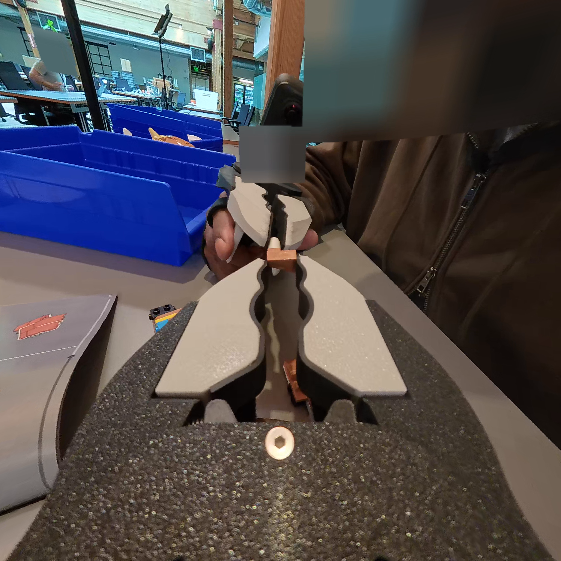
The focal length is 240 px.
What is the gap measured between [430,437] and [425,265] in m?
0.28

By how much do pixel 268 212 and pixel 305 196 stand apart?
0.25 meters

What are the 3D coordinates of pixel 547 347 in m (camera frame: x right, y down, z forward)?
(0.207, 0.051, 0.187)

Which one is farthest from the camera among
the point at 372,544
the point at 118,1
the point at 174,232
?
the point at 118,1

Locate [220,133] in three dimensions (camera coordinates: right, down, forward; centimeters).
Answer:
(-21.8, -54.0, 87.2)

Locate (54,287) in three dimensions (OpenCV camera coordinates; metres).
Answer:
(-0.224, 0.006, 0.241)

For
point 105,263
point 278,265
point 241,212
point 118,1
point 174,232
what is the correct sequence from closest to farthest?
point 278,265 < point 241,212 < point 174,232 < point 105,263 < point 118,1

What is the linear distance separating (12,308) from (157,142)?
0.32m

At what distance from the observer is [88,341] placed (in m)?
0.17

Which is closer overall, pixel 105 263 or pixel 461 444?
pixel 461 444

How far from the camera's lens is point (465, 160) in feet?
0.79

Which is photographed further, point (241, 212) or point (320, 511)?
point (241, 212)

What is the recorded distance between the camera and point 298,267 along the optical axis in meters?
0.12

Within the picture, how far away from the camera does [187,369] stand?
0.228 feet

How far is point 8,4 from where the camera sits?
13.989 ft

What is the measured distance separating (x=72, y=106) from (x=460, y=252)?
4254 millimetres

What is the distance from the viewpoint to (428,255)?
29.0 cm

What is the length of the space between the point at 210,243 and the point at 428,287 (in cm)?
25.9

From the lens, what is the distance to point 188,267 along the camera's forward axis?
301 millimetres

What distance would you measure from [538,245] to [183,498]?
272 mm

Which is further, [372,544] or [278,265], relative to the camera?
[278,265]

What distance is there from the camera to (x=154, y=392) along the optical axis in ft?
0.21

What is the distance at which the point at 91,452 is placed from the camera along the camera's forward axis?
0.05m
